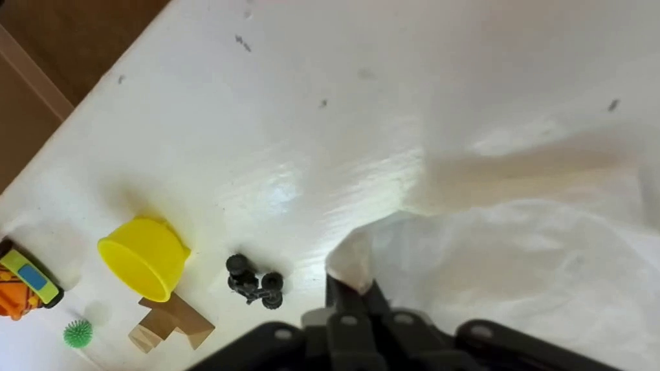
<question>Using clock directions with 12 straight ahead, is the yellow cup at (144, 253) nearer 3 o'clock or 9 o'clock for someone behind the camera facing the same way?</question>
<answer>9 o'clock</answer>
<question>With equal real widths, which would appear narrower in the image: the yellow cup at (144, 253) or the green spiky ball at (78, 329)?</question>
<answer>the green spiky ball</answer>
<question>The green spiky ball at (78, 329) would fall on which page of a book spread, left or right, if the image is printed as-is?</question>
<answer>left</answer>
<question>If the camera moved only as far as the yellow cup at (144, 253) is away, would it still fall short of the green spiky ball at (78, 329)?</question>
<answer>yes</answer>
